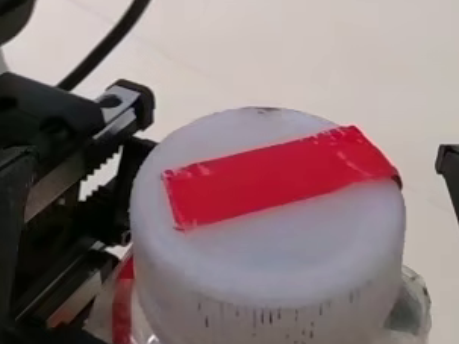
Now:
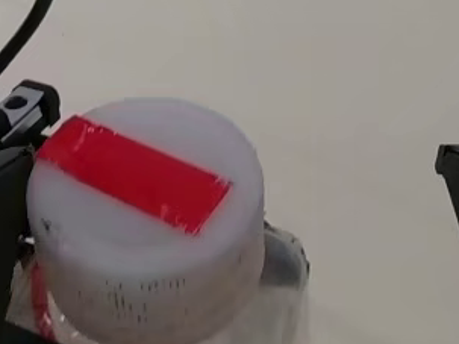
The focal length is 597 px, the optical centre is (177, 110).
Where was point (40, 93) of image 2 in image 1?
[135, 93]
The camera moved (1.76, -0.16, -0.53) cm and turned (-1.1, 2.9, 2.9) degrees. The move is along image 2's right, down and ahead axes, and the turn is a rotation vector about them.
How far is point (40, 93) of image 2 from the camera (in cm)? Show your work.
Same point in image 1: (135, 93)
Lens distortion: small
Without the rotation = (135, 93) rotated by (1.1, -2.9, -2.9) degrees = (103, 84)
Shift in x = 103 - 40 = 63 px
Pixels from centre = 103 - 177 = -74 px
Depth = (focal length × move right - pixels from centre × move ahead) / shift = (597 × 1.76 - (-74) × (-0.53)) / 63 = (1050.72 - 39.22) / 63 = 1011.5 / 63 = 16.1 cm
